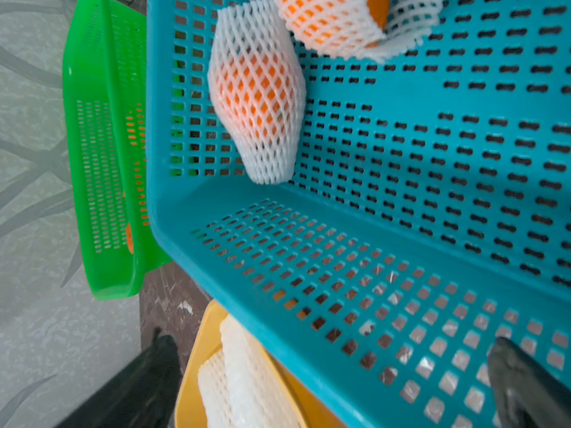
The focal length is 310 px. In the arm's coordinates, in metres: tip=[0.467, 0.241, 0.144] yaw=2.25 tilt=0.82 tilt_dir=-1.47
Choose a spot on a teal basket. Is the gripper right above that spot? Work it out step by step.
Teal basket: at (534, 188)
Where the gripper would land: (471, 254)
Error right in the picture ≈ 0.032 m
Error up in the picture ≈ 0.040 m
Picture right, in the arm's axes = (cos(yaw), sin(yaw)) = (cos(2.25), sin(2.25)) = (-0.628, 0.778)
Picture up, in the arm's axes = (-sin(yaw), cos(yaw)) = (-0.778, -0.628)
Move = error right × picture right + error up × picture up = 0.032 × (-0.628, 0.778) + 0.040 × (-0.778, -0.628) = (-0.051, 0.000) m
Target = tip + move = (0.467, 0.241) + (-0.051, 0.000) = (0.416, 0.241) m
Distance to move = √((-0.051)² + 0.000²) = 0.051 m
Lined up (within 0.02 m)? 0.051 ≥ 0.02, so no
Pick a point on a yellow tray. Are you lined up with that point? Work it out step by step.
Yellow tray: at (191, 424)
Where the gripper would land: (471, 254)
Error right in the picture ≈ -0.279 m
Error up in the picture ≈ -0.228 m
Picture right, in the arm's axes = (cos(yaw), sin(yaw)) = (cos(2.25), sin(2.25)) = (-0.628, 0.778)
Picture up, in the arm's axes = (-sin(yaw), cos(yaw)) = (-0.778, -0.628)
Move = error right × picture right + error up × picture up = -0.279 × (-0.628, 0.778) + (-0.228) × (-0.778, -0.628) = (0.353, -0.074) m
Target = tip + move = (0.467, 0.241) + (0.353, -0.074) = (0.820, 0.167) m
Distance to move = √(0.353² + (-0.074)²) = 0.361 m
Lined up (within 0.02 m)? 0.361 ≥ 0.02, so no
